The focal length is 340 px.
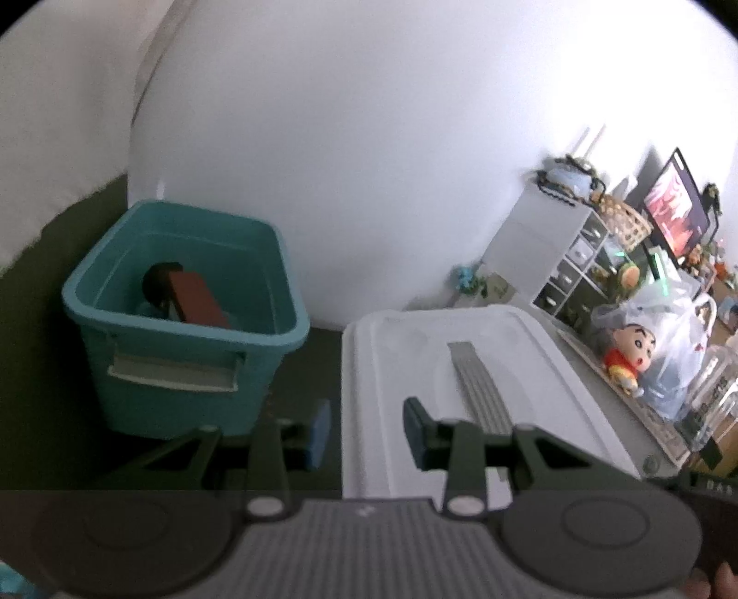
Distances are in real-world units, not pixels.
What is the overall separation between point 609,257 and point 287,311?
55.1 centimetres

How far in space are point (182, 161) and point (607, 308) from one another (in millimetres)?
705

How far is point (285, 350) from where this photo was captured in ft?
0.746

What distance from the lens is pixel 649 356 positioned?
0.336 metres

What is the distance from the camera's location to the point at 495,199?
52.6cm

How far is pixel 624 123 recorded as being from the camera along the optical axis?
455 mm

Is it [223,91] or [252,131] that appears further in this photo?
[252,131]

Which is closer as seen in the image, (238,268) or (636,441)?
(636,441)

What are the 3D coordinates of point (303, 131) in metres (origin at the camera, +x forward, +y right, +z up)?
(0.385, -0.085, 0.247)

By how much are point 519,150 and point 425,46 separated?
0.239 metres

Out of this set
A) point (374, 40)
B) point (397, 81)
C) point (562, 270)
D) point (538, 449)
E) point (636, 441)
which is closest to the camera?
point (538, 449)

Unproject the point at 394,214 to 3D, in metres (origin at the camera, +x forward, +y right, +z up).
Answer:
(0.505, 0.040, 0.165)

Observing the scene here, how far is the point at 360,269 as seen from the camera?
0.545 metres

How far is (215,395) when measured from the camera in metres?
0.238

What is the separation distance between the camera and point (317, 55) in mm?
316

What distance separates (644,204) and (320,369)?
30.38 inches

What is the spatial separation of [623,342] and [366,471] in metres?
0.417

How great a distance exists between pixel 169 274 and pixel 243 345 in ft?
0.540

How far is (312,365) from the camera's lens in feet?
1.544

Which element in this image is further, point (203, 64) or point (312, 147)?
point (312, 147)

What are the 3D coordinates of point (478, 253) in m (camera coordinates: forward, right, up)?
(0.587, 0.201, 0.123)

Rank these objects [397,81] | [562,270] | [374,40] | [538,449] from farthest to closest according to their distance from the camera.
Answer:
[562,270], [397,81], [374,40], [538,449]

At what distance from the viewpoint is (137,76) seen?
24.9 centimetres
